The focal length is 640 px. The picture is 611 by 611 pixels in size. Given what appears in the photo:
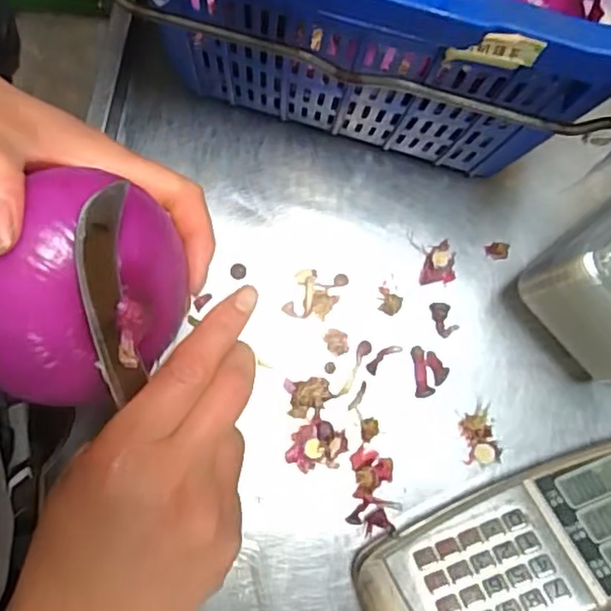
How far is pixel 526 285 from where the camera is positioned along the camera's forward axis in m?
0.591

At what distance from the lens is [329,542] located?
1.955ft

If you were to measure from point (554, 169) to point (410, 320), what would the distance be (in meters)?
0.223

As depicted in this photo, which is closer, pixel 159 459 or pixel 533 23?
pixel 159 459

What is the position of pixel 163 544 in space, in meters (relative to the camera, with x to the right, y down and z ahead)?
(-0.053, 0.088, 0.241)

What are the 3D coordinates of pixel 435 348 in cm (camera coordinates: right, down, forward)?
(12.1, 3.9, 62.5)

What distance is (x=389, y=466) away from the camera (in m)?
0.606

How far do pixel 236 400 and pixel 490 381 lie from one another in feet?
1.373

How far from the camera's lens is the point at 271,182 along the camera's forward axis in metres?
0.635

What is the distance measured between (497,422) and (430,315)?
0.382ft

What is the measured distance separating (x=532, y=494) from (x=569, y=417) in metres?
0.093

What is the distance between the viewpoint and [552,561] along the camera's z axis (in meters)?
0.548

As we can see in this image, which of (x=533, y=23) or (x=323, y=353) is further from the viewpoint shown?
(x=323, y=353)

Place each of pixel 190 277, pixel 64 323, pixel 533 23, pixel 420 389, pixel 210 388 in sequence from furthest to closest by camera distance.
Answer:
pixel 420 389 > pixel 533 23 > pixel 190 277 > pixel 210 388 > pixel 64 323

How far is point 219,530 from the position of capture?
0.833 ft

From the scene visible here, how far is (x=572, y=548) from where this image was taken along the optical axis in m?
0.552

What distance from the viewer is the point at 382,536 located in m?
0.595

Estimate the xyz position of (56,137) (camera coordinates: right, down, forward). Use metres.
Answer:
(-0.106, -0.072, 0.258)

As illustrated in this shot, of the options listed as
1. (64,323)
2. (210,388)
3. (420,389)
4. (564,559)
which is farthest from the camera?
(420,389)

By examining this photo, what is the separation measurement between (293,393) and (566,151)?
380 mm

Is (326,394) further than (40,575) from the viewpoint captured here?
Yes

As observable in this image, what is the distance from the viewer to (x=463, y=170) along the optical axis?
63.7cm

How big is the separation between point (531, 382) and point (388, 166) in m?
0.251
